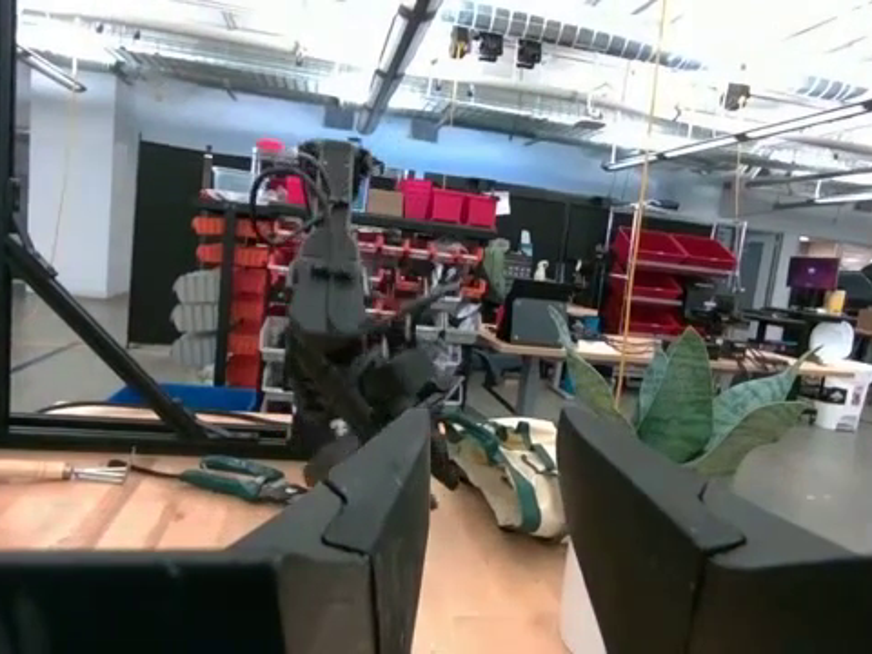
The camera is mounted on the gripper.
How big is the gap between the gripper tips and the white pot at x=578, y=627? -> about 14.5 inches
